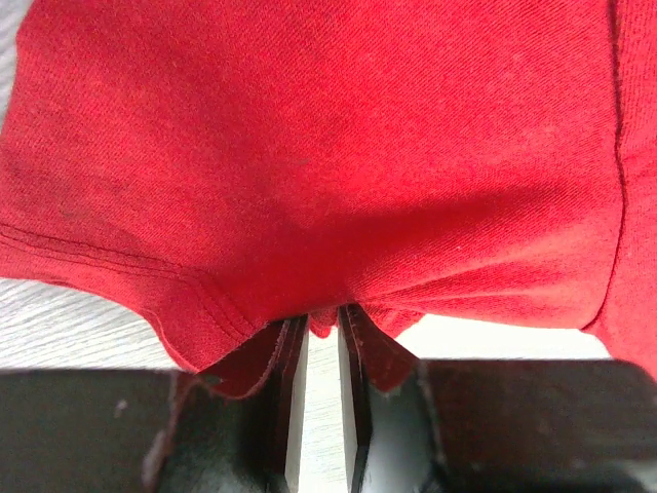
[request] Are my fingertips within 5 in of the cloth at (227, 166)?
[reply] Yes.
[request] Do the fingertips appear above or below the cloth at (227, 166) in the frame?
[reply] Below.
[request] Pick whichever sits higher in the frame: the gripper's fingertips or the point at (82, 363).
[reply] The gripper's fingertips.
